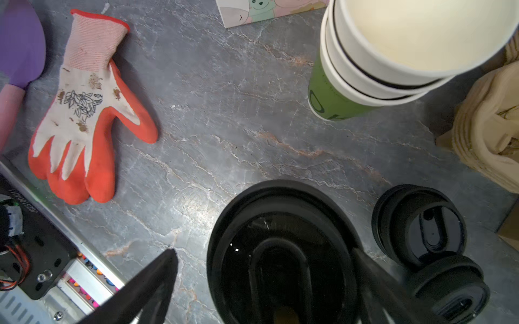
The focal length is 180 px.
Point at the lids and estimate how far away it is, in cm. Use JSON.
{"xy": [418, 224], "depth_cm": 18.9}
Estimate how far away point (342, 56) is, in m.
0.106
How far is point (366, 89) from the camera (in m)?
0.115
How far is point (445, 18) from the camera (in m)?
0.088
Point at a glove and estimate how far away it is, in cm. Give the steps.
Position in the image: (80, 112)
Opposite edges: (54, 99), (157, 131)
Apparent size = sqrt((157 - 54)^2 + (131 - 99)^2) = 108 px
True size: about 12.9 cm
Distance from the camera = focal length * true size / apparent size = 180 * 12.9 / 108 = 21.5 cm
